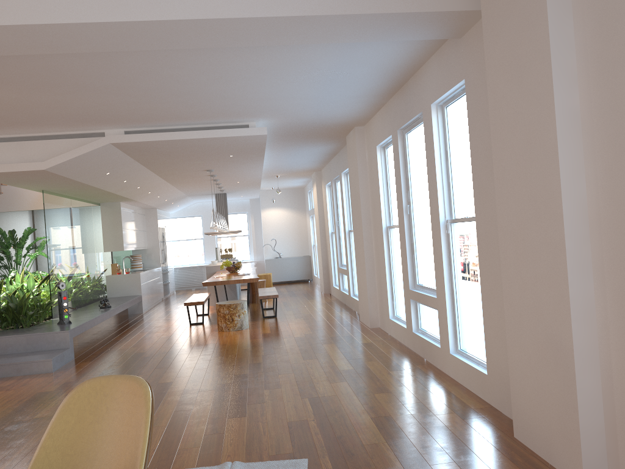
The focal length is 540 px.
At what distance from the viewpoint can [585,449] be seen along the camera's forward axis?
2.56 meters

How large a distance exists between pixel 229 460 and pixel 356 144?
16.1 ft

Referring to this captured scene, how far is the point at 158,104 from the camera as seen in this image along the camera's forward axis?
5.35 meters

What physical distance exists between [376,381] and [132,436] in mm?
2784

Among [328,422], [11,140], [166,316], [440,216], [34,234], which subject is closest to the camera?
[328,422]

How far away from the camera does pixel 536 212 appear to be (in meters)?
2.80

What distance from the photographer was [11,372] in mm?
5959

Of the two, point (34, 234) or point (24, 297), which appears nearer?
point (24, 297)

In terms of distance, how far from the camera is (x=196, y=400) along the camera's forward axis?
178 inches

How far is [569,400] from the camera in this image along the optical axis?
103 inches

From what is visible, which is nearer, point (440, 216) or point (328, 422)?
point (328, 422)

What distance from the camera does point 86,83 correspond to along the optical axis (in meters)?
4.54

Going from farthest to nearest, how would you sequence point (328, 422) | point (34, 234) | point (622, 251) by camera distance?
point (34, 234) → point (328, 422) → point (622, 251)

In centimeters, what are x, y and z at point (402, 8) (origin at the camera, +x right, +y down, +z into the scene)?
(56, -140, 334)

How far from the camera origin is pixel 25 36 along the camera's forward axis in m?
3.28

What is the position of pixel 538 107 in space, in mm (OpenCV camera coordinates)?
(1128, -633, 2707)

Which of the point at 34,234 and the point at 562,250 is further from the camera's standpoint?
the point at 34,234

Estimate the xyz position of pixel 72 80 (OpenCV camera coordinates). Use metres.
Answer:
(-1.96, -1.26, 4.43)

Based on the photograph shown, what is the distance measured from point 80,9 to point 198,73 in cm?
141

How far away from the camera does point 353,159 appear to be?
24.6ft

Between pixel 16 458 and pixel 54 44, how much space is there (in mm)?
2669

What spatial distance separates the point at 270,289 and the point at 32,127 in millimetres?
4941

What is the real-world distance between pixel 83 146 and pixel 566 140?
5.26 metres
